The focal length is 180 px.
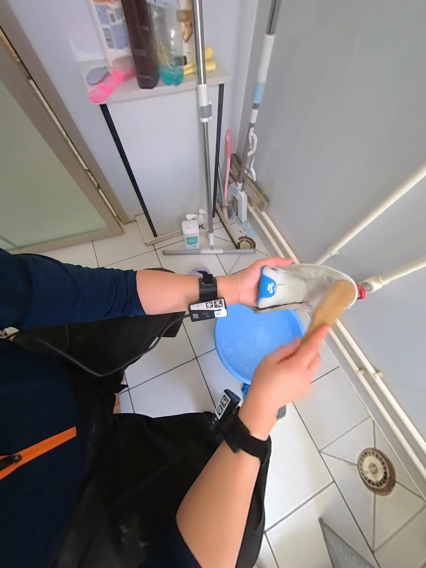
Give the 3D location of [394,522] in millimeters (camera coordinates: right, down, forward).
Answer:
(644, 846, 641)

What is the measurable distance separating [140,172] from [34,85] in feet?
1.165

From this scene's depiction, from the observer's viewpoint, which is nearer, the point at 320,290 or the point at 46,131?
the point at 320,290

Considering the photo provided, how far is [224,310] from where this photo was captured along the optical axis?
32.2 cm

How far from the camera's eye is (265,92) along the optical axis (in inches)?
23.31

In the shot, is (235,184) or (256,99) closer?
(256,99)

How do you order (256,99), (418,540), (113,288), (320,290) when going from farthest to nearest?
(418,540) → (256,99) → (320,290) → (113,288)

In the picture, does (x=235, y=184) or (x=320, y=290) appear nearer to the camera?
(x=320, y=290)

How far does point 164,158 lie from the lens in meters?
0.717

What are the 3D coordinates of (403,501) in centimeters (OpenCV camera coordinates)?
(69.7, 79.6, 66.4)

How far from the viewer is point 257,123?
688 mm

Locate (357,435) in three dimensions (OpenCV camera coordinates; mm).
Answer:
(585, 610, 731)

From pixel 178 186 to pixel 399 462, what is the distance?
57.04 inches

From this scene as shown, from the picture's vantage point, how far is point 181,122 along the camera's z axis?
1.837 ft

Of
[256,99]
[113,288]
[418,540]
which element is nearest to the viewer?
[113,288]

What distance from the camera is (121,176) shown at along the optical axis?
83.0 cm

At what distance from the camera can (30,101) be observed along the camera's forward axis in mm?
554

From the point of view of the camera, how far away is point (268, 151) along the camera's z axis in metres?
0.817

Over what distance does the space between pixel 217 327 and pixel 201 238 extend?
1.770 ft

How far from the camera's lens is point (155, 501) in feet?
0.948

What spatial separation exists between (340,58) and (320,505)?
1.512 meters

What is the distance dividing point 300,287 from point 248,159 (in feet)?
2.184

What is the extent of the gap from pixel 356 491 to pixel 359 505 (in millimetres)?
37
